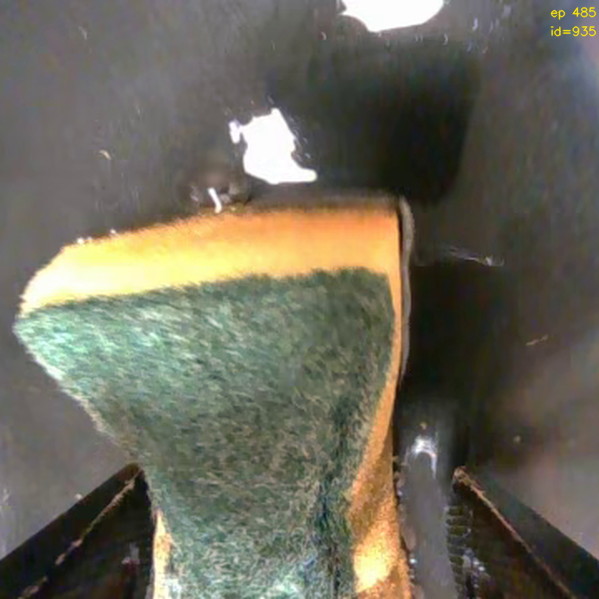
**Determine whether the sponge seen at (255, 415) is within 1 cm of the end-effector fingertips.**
Nope.

